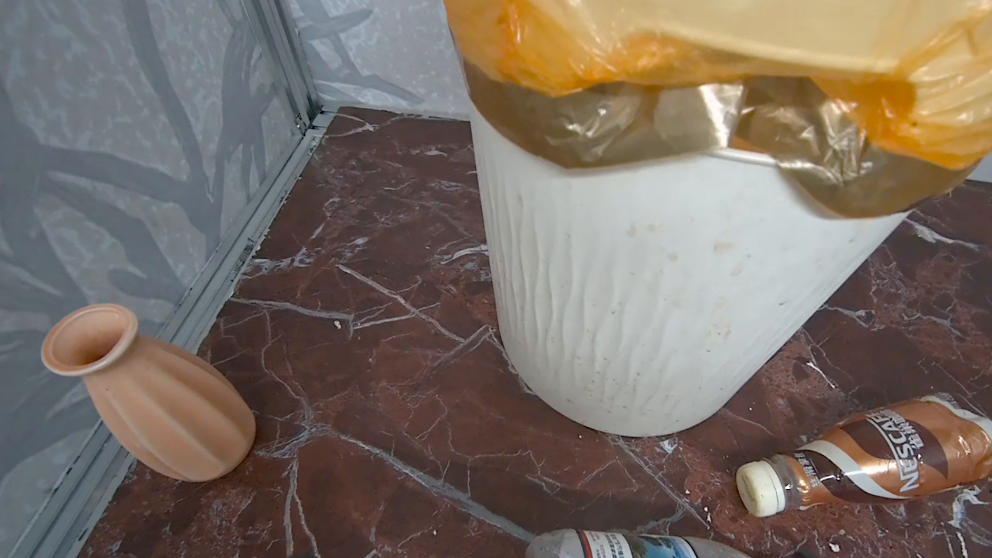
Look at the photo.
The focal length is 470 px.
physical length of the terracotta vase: 12.1 centimeters.
